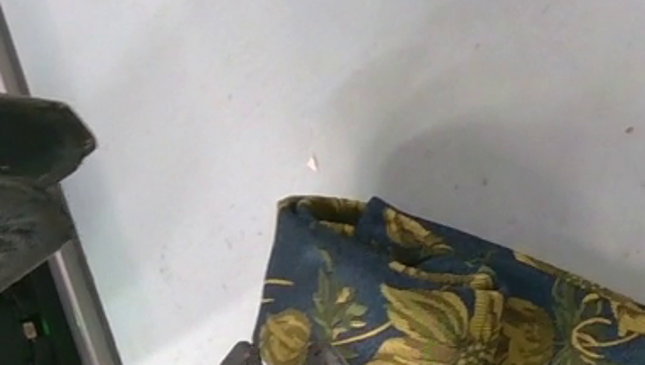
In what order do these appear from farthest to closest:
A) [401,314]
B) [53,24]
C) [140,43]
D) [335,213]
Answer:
[53,24] → [140,43] → [335,213] → [401,314]

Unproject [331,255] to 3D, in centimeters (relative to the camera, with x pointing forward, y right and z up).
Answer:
(16.8, 0.2, -1.7)

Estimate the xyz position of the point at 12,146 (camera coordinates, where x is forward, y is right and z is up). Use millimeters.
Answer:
(157, -67, 8)

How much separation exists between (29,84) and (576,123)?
0.25 metres

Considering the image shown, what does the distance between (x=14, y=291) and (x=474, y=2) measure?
23.4cm

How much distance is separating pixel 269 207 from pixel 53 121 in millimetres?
97

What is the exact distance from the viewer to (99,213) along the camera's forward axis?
0.992ft

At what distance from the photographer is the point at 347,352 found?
165mm

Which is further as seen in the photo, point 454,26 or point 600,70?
point 454,26

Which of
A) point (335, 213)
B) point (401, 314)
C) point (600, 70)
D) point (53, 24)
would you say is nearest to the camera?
point (401, 314)

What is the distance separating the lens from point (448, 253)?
0.18 meters

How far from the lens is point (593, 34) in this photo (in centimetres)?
17.7

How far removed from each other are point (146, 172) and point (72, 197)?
0.178 feet

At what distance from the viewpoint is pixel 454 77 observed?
0.20 m

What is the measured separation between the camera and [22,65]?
0.34 m

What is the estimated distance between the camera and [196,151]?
26.3 centimetres

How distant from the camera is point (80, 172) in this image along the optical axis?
31.1 cm

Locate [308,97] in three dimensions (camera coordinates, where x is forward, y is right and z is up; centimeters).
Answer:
(23.1, -0.5, 2.6)

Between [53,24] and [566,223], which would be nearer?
[566,223]

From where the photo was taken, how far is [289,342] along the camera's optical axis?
6.93 inches

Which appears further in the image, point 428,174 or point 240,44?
point 240,44

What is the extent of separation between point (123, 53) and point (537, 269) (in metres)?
0.18

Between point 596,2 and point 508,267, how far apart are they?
6.5cm
